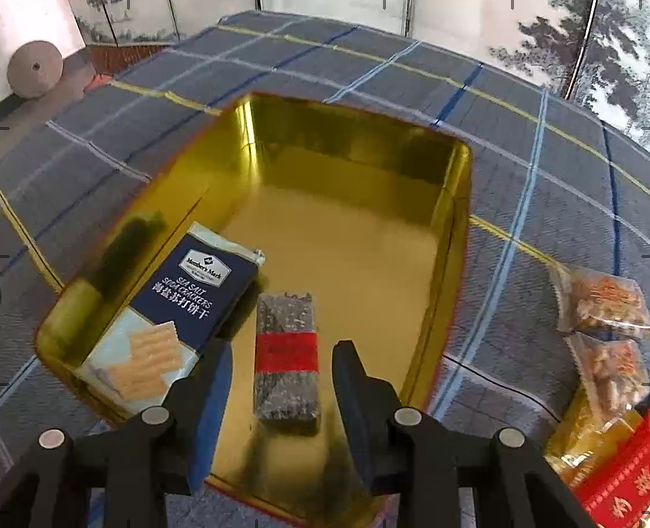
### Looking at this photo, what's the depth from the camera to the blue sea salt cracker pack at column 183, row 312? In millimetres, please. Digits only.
175

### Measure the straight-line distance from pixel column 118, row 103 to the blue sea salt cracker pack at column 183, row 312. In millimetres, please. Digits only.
330

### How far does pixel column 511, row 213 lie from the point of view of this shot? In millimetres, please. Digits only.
250

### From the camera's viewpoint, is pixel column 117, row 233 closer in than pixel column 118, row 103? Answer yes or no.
yes

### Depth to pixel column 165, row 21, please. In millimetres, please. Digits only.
1158

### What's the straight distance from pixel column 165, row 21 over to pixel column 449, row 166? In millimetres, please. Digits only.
1550

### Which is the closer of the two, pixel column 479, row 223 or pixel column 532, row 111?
pixel column 479, row 223

